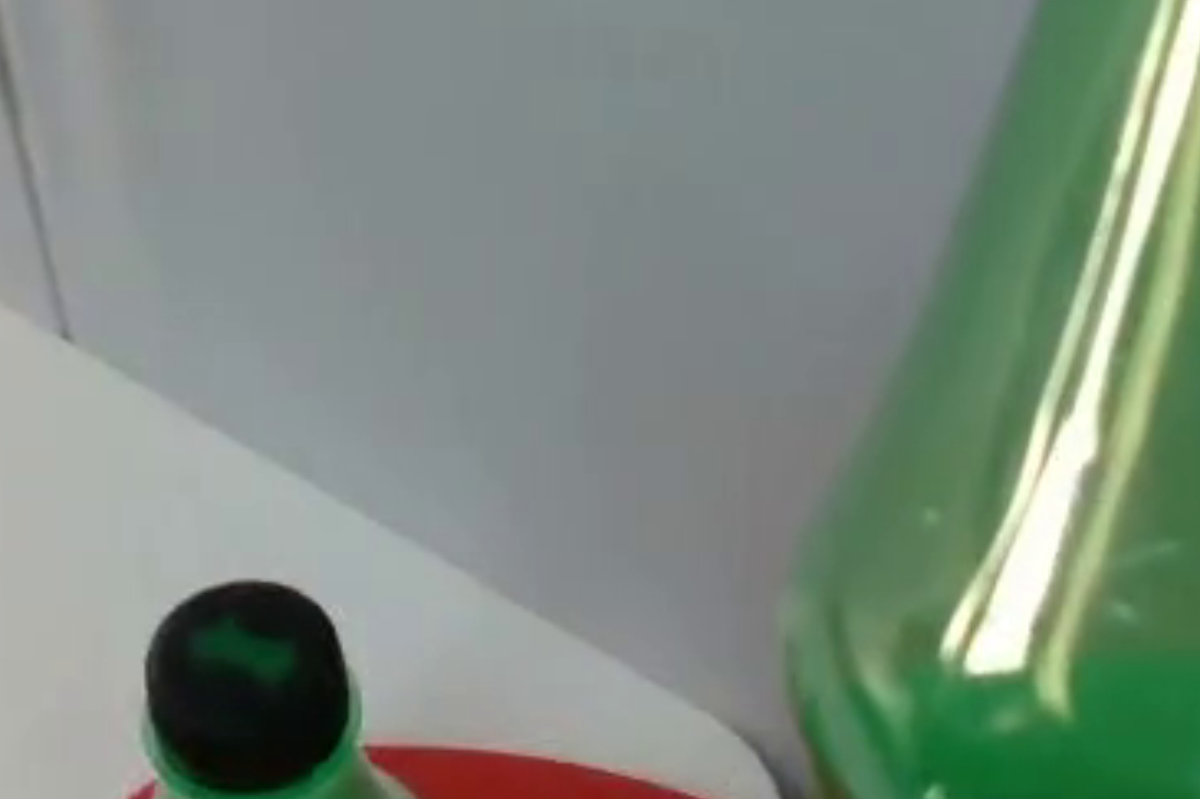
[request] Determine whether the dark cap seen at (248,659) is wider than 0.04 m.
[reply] no
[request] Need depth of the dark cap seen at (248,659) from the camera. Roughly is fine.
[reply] 29 cm
